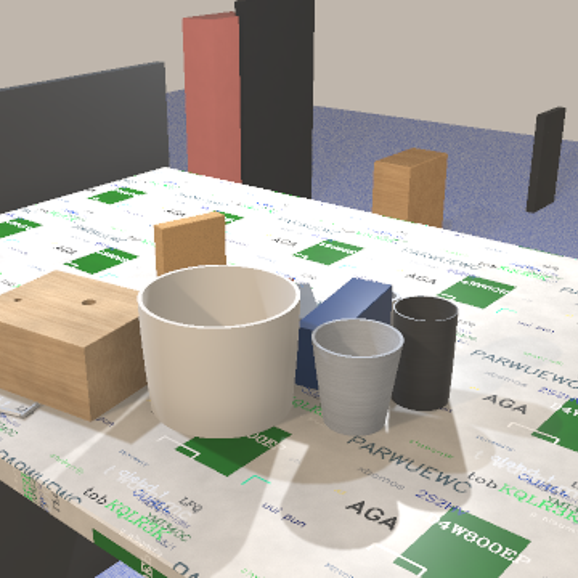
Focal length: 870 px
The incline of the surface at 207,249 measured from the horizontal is 90°.
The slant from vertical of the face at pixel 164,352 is 3°.
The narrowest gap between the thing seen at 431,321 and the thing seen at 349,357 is 1 centimeter.
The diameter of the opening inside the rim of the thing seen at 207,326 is 14 centimeters.
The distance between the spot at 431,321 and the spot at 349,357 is 9 centimeters.
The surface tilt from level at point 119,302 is 0°.
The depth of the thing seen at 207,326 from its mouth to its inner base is 11 centimeters.
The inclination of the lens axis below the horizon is 23°.
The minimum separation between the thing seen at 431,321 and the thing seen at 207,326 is 9 centimeters.
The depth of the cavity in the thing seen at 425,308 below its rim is 9 centimeters.
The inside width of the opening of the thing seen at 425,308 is 6 centimeters.
